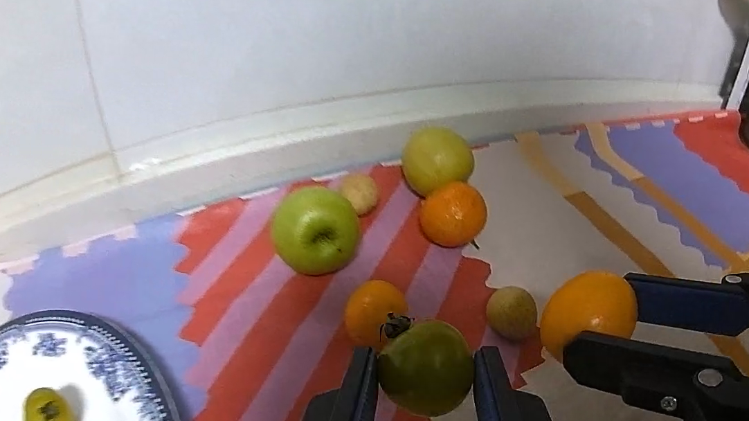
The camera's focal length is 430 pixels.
Suppose the arm on whichever side of the frame is closer handles the blue-patterned plate at [104, 381]. Is that the right-side arm? Format: JSON
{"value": "no"}
Should I advise someone starting from the green apple at [315, 229] to search to the left in the image for the yellow-green apple at [437, 158]? Format: JSON
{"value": "no"}
Starting your eye at the yellow-green apple at [437, 158] in the image and moving it to the green apple at [315, 229], does your gaze move left or right? Format: JSON
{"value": "left"}
